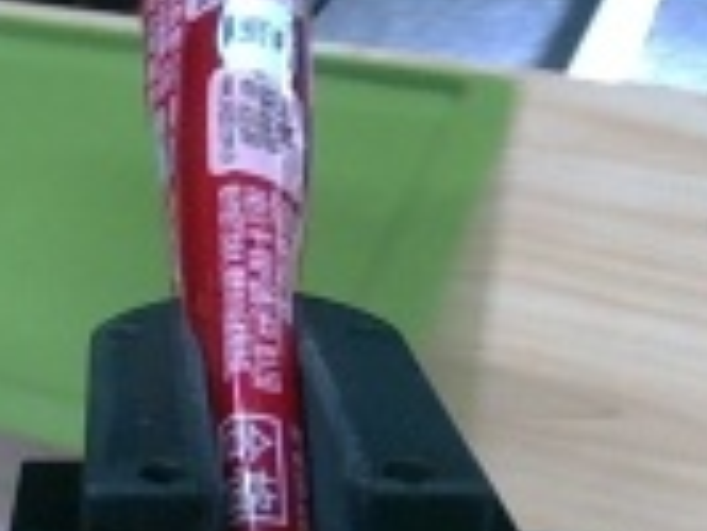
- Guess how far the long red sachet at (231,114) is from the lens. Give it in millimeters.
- 124 millimeters
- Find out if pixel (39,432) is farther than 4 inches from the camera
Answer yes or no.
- yes
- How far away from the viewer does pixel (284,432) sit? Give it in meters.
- 0.095 meters
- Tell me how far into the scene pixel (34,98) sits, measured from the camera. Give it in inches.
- 9.6 inches
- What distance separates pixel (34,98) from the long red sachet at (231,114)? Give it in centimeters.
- 13.5 centimeters
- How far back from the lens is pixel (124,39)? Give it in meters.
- 0.263 meters
